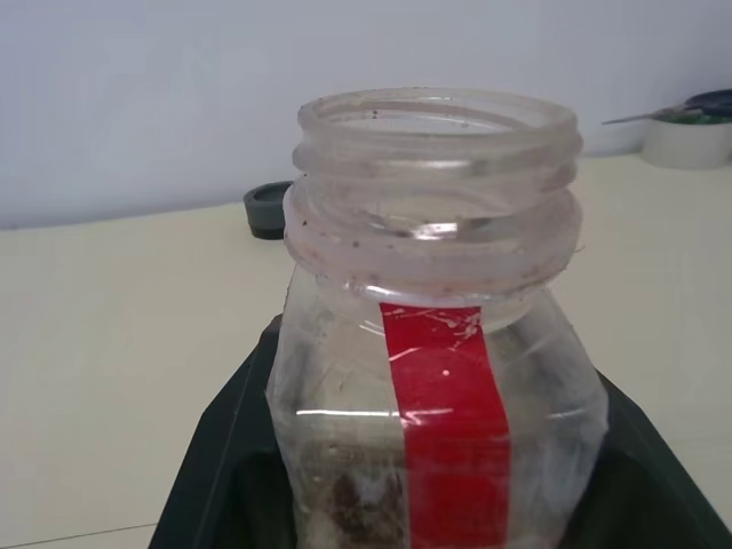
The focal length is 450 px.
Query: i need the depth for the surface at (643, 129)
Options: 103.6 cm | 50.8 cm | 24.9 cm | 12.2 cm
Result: 50.8 cm
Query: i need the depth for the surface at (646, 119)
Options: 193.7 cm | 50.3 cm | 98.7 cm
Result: 50.3 cm
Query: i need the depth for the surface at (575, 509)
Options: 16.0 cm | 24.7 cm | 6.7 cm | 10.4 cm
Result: 6.7 cm
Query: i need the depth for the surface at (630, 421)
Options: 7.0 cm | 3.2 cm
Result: 7.0 cm
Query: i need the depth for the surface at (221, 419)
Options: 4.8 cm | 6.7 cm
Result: 6.7 cm
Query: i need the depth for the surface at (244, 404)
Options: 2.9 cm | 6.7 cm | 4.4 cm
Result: 6.7 cm
